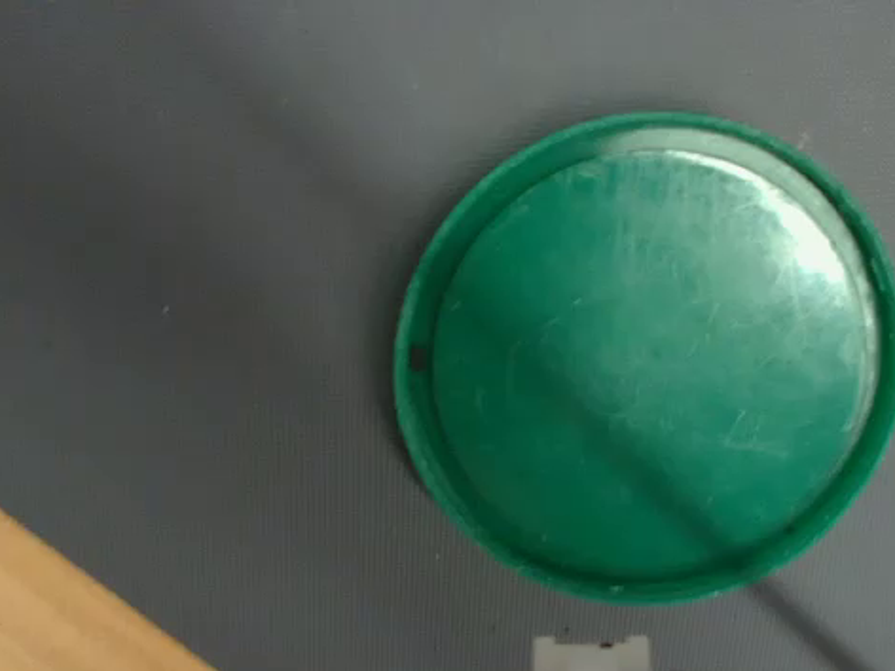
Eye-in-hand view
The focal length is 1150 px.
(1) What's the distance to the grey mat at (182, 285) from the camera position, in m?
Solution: About 0.194 m.
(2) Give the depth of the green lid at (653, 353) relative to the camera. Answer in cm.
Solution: About 19.5 cm.
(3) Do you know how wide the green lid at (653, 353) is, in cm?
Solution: About 8.6 cm.
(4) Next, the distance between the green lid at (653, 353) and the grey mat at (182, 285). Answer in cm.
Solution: About 8.0 cm.
